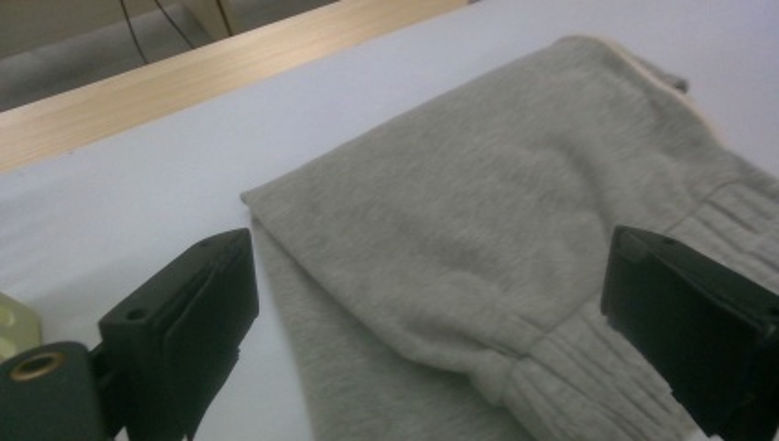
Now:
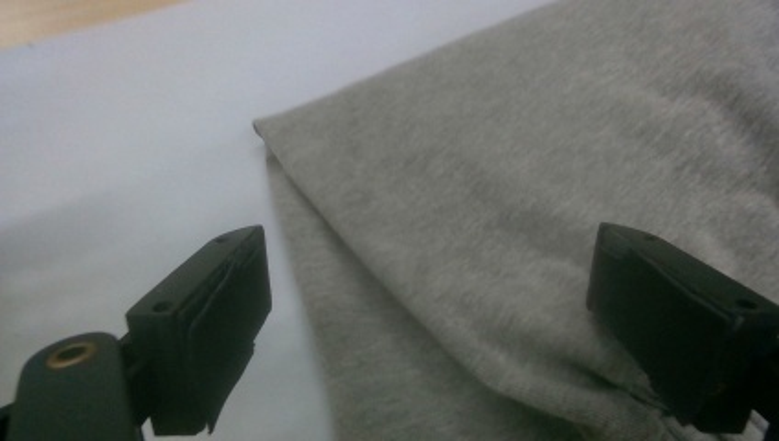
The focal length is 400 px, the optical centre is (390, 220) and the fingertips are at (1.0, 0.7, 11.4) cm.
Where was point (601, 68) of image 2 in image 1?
[488, 134]
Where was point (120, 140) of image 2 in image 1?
[140, 216]
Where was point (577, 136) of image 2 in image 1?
[471, 183]
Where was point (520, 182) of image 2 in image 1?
[432, 219]
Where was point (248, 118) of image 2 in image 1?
[237, 192]
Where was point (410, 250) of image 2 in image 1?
[355, 274]
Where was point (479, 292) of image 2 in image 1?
[403, 297]
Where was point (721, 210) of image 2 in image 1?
[568, 225]
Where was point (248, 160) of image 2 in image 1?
[237, 222]
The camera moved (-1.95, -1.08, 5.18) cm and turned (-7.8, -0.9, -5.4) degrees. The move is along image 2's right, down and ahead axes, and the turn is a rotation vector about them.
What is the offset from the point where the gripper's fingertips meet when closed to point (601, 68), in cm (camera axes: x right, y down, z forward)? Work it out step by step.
In image 1: (488, 134)
Lens distortion: small
Without the rotation = (488, 134) rotated by (7.8, 0.9, 5.4) degrees = (509, 85)
Shift in x = 509 - 601 = -92 px
Pixels from centre = 509 - 390 = 119 px
Depth = (focal length * move right - pixels from centre * move ahead) / shift = (400 * (-1.95) - 119 * 5.18) / (-92) = (-780 - 616.42) / (-92) = -1396.42 / (-92) = 15.2 cm
Right of the camera = (x - centre x) * depth / focal length = (601 - 390) * 15.2 / 400 = 8.0 cm
Down from the camera = (y - centre y) * depth / focal length = (68 - 220) * 15.2 / 400 = -5.8 cm
From the fingertips = (right, down, depth) - fingertips = (8.0, -5.8, 15.2) - (1.0, 0.7, 11.4) = (7.0, -6.5, 3.8) cm
If I closed now, would that point be between the fingertips? no
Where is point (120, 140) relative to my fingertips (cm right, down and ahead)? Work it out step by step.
In image 1: (140, 216)
Lens distortion: small
Without the rotation = (140, 216) rotated by (7.8, 0.9, 5.4) degrees = (149, 138)
Shift in x = 149 - 120 = 29 px
Pixels from centre = 149 - 390 = -241 px
Depth = (focal length * move right - pixels from centre * move ahead) / shift = (400 * (-1.95) - (-241) * 5.18) / 29 = (-780 - (-1248.38)) / 29 = 468.38 / 29 = 16.2 cm
Right of the camera = (x - centre x) * depth / focal length = (120 - 390) * 16.2 / 400 = -10.9 cm
Down from the camera = (y - centre y) * depth / focal length = (140 - 220) * 16.2 / 400 = -3.2 cm
From the fingertips = (right, down, depth) - fingertips = (-10.9, -3.2, 16.2) - (1.0, 0.7, 11.4) = (-11.9, -3.9, 4.8) cm
If I closed now, would that point be between the fingertips? no
